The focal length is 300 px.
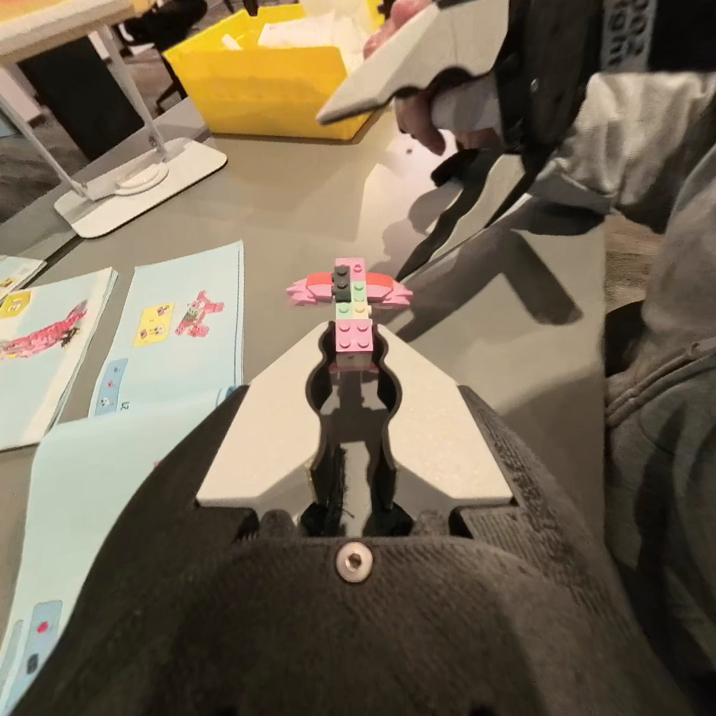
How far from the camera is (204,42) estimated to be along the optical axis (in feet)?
1.519

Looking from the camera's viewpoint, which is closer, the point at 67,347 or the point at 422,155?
the point at 67,347

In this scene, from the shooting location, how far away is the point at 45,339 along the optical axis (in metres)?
0.294

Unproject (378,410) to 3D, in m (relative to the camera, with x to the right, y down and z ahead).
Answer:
(0.015, 0.038, 0.218)

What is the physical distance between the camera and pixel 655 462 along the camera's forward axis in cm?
16.5

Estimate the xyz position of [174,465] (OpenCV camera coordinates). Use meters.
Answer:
(-0.043, 0.025, 0.070)

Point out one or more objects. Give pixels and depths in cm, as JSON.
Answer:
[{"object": "stand", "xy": [143, 186], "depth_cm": 42.4}, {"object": "grey tabletop", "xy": [294, 209], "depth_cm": 36.3}, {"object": "yellow bin", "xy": [267, 89], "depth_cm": 41.2}]

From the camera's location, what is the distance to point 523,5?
0.460 feet

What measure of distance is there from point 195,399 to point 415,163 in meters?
0.379

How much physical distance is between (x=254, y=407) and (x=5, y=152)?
4.303 metres

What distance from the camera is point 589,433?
0.192 metres

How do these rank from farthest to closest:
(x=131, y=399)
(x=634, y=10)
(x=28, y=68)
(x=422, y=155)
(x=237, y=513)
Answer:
(x=28, y=68) → (x=422, y=155) → (x=131, y=399) → (x=634, y=10) → (x=237, y=513)

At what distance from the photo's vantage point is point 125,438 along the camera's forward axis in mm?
198

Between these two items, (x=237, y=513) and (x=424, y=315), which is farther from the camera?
(x=424, y=315)

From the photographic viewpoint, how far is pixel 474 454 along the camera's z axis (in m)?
0.073

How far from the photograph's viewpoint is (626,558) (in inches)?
6.54

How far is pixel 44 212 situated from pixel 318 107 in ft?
1.392

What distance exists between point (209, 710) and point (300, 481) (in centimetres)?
3.5
